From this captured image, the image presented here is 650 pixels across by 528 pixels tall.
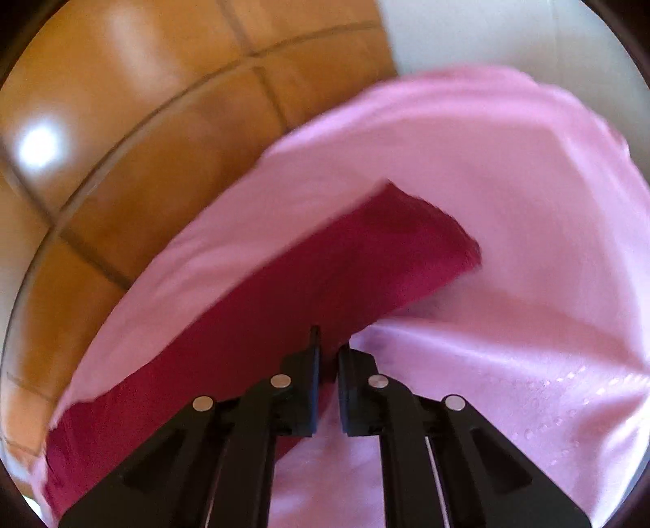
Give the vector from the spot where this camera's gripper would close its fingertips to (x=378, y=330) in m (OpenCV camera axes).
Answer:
(0.030, -0.004, 0.007)

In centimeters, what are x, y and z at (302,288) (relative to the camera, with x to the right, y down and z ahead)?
(-1.4, 1.0, 16.5)

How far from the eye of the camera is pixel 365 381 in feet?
0.263

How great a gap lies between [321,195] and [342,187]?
0.022m

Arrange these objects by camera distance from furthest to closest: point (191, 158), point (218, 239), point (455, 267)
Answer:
point (191, 158) → point (218, 239) → point (455, 267)

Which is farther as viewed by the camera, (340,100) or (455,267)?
(340,100)

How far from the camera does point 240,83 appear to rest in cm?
29.1

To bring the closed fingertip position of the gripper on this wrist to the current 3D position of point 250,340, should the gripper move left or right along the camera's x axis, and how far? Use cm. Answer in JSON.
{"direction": "left", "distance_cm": 5.0}

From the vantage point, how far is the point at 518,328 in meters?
0.101

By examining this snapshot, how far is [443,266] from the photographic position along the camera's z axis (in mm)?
133

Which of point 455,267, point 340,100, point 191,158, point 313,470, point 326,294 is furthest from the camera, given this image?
point 340,100

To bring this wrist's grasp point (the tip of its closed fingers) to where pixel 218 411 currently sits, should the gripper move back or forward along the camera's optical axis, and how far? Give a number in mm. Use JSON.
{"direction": "back", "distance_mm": 62}

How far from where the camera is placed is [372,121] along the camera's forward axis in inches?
11.02

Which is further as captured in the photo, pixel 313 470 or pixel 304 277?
pixel 304 277

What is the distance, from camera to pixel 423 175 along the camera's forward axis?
0.193m

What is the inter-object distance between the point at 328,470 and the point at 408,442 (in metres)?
0.081

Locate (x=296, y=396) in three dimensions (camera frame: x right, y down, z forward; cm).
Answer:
(-0.9, 4.1, 7.5)

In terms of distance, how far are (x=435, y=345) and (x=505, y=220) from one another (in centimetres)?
10.2

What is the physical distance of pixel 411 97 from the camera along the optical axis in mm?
271

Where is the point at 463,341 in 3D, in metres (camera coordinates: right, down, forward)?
(0.071, 0.035, 0.111)

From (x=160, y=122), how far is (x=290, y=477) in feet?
1.373

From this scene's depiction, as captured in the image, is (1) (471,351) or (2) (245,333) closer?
(1) (471,351)

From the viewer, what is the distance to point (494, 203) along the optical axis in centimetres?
14.7

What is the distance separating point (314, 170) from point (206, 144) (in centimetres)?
19.5

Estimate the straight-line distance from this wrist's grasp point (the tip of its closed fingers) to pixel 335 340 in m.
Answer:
0.005

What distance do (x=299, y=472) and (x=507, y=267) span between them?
16.9 centimetres

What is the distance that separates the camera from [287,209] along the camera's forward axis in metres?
0.242
